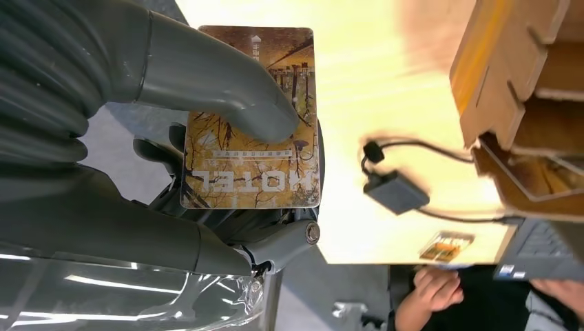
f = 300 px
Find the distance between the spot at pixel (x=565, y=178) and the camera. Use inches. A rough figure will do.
The distance from the camera to the spot at pixel (x=565, y=178) is 7 in.
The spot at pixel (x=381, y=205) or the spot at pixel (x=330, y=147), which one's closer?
Between the spot at pixel (x=330, y=147) and the spot at pixel (x=381, y=205), the lens is nearest to the spot at pixel (x=330, y=147).
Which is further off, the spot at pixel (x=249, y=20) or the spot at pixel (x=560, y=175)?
In terms of distance to the camera, between the spot at pixel (x=249, y=20) and the spot at pixel (x=560, y=175) the larger belongs to the spot at pixel (x=249, y=20).
